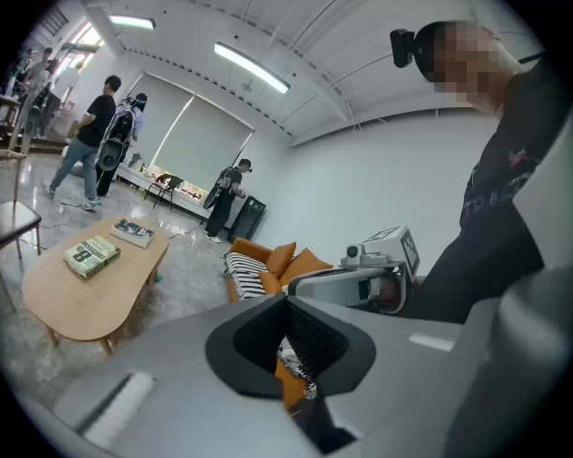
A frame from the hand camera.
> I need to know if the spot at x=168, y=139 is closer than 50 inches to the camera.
no
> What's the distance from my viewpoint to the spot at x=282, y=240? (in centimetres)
228.0 centimetres
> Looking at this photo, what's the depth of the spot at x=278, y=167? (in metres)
3.426 metres
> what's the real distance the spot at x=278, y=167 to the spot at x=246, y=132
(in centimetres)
119.2 centimetres
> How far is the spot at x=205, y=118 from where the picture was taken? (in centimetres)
246.0 centimetres
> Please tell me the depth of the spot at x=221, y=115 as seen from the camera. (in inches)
101.4 inches
